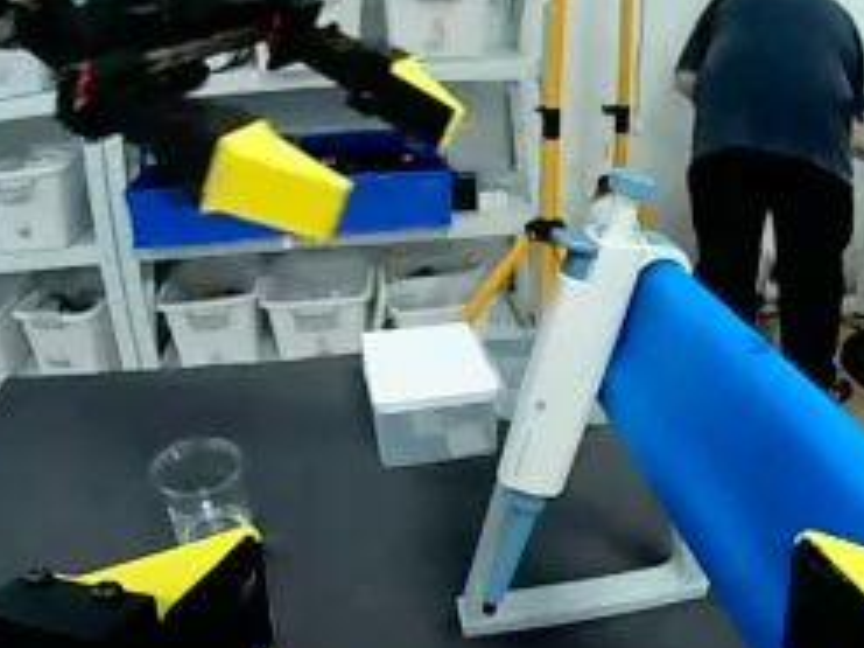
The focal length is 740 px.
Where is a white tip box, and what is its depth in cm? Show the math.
Location: (428, 394)
Endpoints: (367, 398), (500, 388)
Span in pixels = sqrt((500 - 367)**2 + (398 - 388)**2) = 133 px
Real span ~ 10.7 cm
Depth = focal length * real span / span in pixels = 740 * 10.7 / 133 = 59.5 cm
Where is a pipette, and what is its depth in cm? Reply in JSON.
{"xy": [550, 408], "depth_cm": 30.3}
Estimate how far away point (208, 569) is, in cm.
8.7
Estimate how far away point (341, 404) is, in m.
0.688
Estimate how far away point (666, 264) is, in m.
0.288
